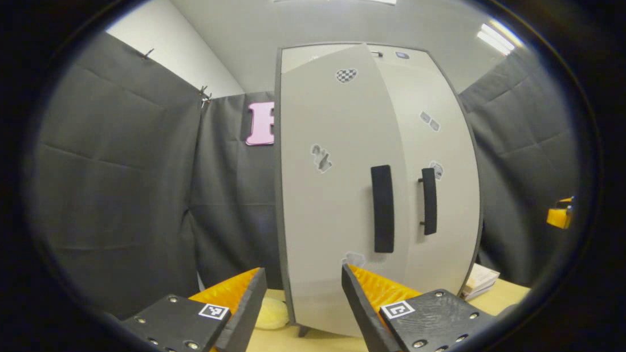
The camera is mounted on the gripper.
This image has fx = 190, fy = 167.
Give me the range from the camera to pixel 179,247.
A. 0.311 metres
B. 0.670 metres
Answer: B. 0.670 metres
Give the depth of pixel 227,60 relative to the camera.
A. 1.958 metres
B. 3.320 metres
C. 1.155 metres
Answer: A. 1.958 metres
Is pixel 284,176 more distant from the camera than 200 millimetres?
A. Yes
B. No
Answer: A. Yes
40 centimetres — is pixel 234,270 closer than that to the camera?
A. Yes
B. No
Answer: B. No
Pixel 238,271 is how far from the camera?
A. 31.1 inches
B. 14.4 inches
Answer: A. 31.1 inches
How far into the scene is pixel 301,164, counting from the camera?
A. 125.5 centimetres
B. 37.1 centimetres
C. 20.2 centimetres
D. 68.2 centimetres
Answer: B. 37.1 centimetres
